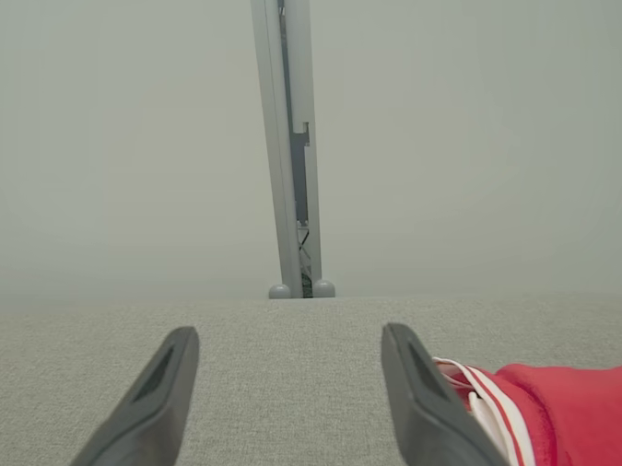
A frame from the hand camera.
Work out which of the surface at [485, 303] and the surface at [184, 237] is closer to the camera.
the surface at [485, 303]
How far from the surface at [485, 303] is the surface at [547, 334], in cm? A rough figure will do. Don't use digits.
seven centimetres
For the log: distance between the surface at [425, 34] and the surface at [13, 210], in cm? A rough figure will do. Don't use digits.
seventy centimetres
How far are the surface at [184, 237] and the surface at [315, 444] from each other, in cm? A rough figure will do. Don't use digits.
fifty-four centimetres
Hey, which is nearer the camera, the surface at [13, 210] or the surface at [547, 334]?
the surface at [547, 334]
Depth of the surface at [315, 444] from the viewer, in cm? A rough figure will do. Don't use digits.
twenty-eight centimetres
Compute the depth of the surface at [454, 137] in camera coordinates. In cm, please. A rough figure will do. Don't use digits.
seventy-one centimetres
